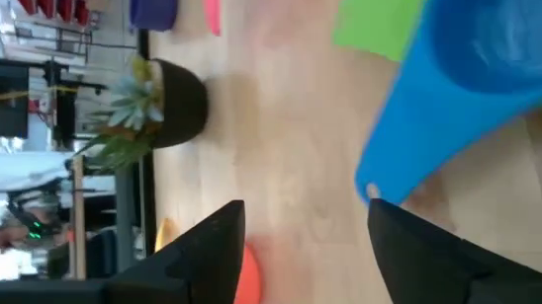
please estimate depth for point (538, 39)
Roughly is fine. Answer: 4 inches.
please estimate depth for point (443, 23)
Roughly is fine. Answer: 5 inches.
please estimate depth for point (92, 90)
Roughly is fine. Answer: 131 inches.
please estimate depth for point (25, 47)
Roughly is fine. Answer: 149 inches.
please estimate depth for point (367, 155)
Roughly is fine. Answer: 6 inches.
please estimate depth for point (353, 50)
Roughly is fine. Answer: 8 inches.
